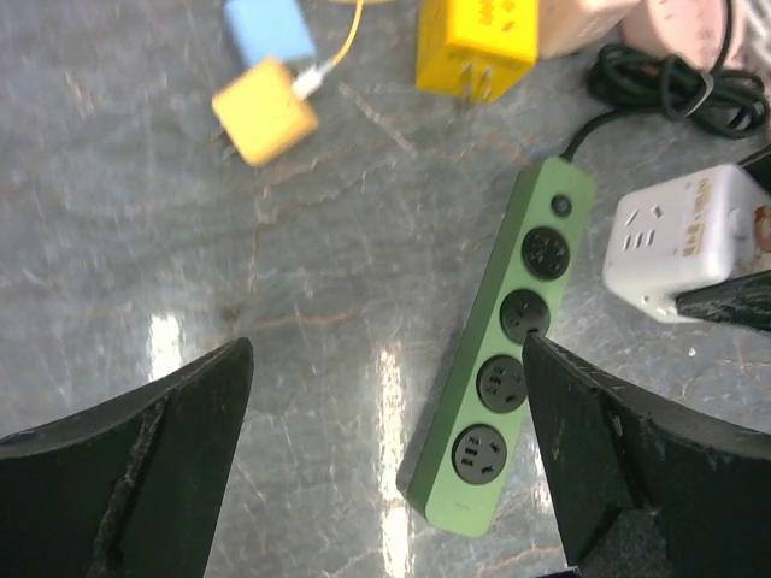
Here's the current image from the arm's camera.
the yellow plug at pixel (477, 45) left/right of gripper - right
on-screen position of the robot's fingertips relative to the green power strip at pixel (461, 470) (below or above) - above
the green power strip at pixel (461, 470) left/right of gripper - right
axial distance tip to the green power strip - 0.016 metres
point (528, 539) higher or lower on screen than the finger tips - lower
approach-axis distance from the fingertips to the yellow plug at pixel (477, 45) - 0.201 metres
